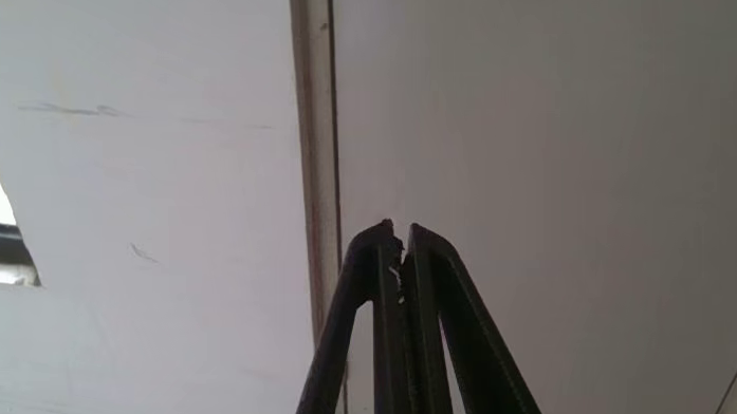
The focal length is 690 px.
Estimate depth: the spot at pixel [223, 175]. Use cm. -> 77.7 cm
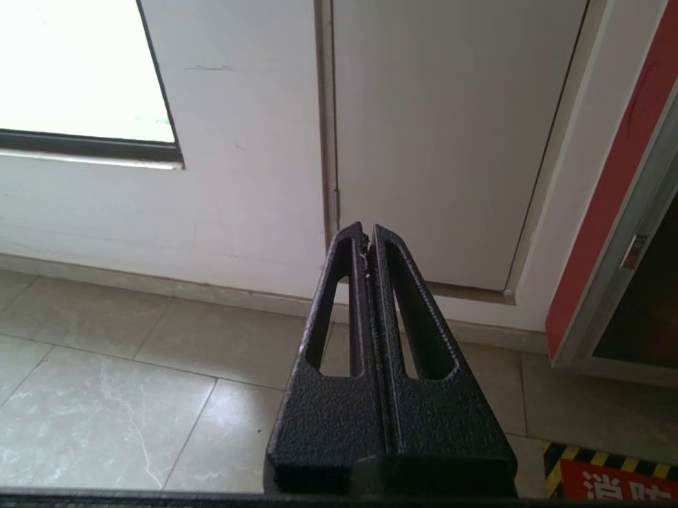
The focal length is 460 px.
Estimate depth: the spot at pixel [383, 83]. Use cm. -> 104.9 cm
